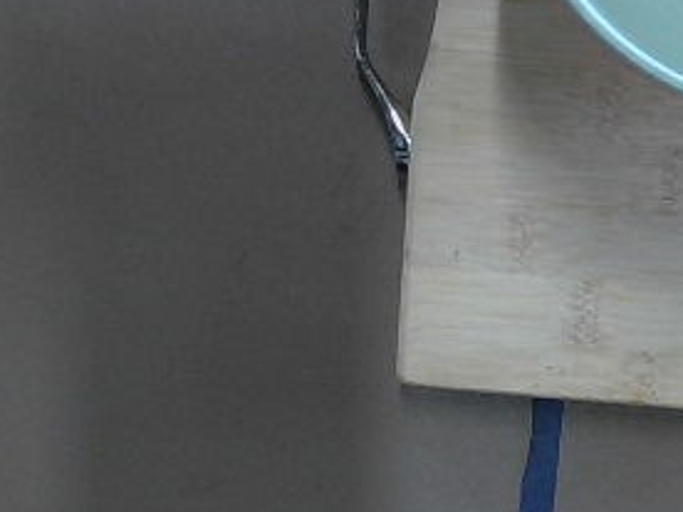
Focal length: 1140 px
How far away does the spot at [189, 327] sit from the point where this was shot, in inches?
Its depth is about 14 in.

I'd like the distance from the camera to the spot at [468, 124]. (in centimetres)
About 31 cm.

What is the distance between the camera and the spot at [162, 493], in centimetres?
36 cm or so.

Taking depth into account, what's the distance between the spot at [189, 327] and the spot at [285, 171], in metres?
Close to 0.05 m.

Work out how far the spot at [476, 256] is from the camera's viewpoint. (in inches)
It's 12 in away.

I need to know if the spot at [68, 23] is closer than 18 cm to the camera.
no

